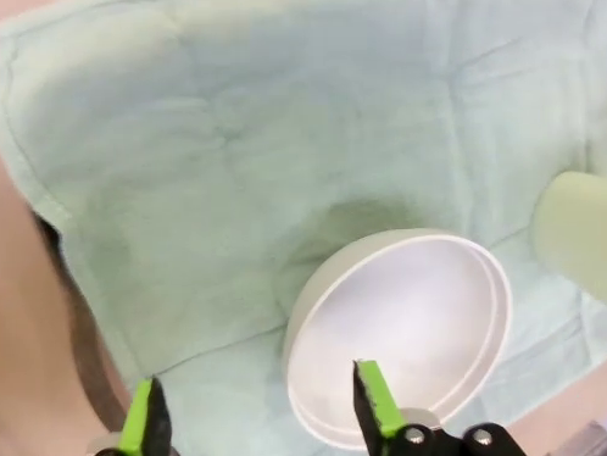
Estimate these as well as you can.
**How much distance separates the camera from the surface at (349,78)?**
Approximately 18.6 cm

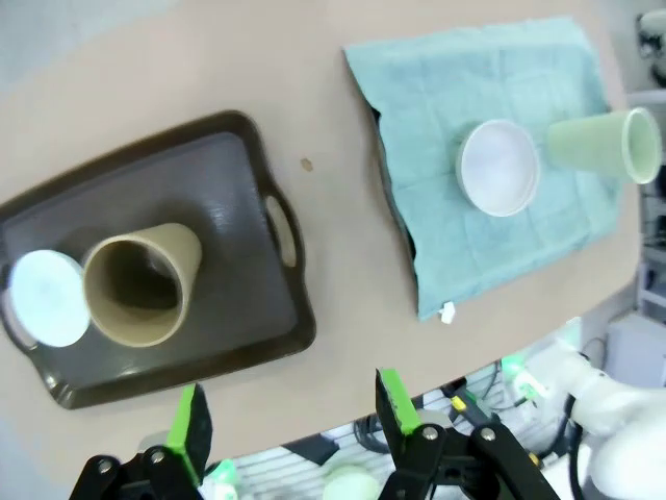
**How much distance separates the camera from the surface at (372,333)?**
Approximately 48.4 cm

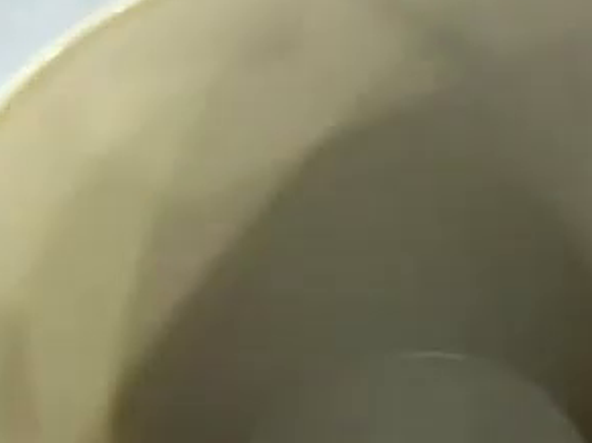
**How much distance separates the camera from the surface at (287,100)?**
Approximately 12.3 cm

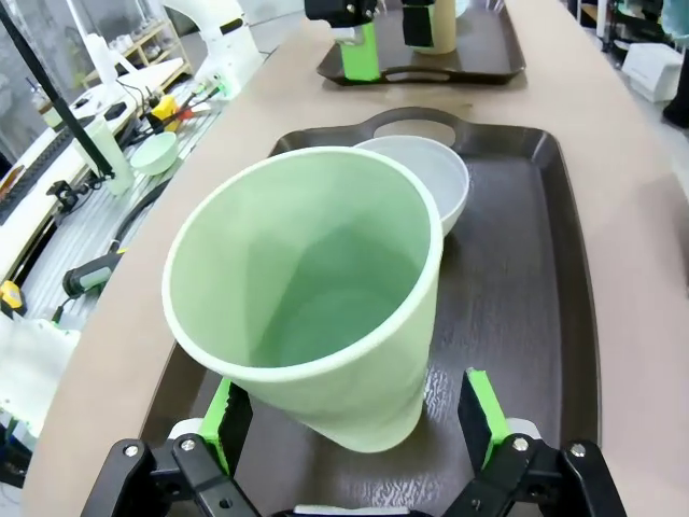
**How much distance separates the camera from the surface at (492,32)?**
Approximately 55.0 cm

